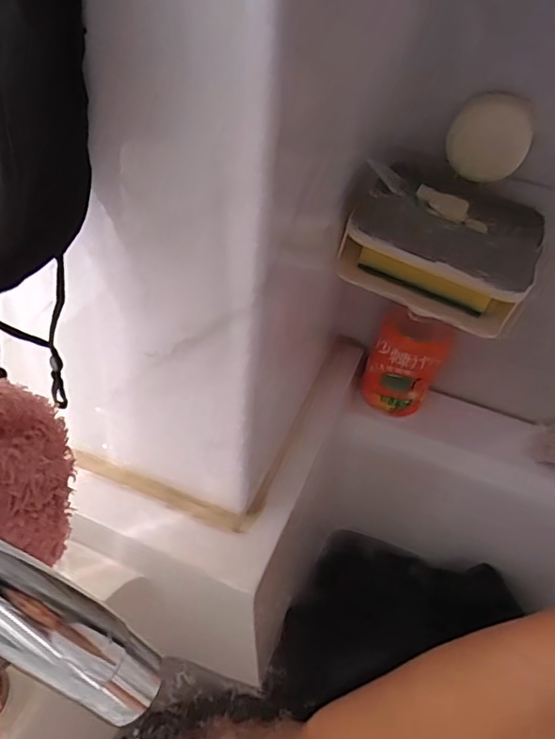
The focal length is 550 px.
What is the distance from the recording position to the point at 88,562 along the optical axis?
1.435ft

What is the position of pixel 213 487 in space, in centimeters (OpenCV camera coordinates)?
(-4.8, 8.8, 41.4)

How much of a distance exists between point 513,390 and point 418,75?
0.993 ft

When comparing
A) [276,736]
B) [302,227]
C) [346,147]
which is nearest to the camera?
[302,227]

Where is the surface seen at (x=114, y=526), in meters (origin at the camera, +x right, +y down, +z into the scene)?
(-0.123, 0.119, 0.419)

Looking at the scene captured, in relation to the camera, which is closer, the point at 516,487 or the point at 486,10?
the point at 486,10

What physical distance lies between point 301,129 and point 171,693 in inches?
21.51

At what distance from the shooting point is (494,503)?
524mm

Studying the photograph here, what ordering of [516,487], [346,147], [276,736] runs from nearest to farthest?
1. [276,736]
2. [516,487]
3. [346,147]

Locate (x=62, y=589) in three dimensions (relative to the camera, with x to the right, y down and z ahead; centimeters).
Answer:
(-5.7, 5.8, 14.7)

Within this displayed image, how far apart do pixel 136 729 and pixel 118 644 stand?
398 millimetres

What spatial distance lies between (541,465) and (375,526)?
7.22 inches

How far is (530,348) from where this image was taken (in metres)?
0.522

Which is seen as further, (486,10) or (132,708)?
(486,10)

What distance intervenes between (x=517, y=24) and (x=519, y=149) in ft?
0.267

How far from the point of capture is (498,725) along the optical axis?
1.117ft

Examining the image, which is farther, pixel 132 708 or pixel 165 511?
pixel 165 511

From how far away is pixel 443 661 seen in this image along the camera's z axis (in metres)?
0.382

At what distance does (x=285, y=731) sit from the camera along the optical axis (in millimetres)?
452

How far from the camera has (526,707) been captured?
333mm

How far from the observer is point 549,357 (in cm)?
51.8

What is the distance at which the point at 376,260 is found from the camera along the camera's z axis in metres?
0.402

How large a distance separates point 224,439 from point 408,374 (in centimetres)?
20.2
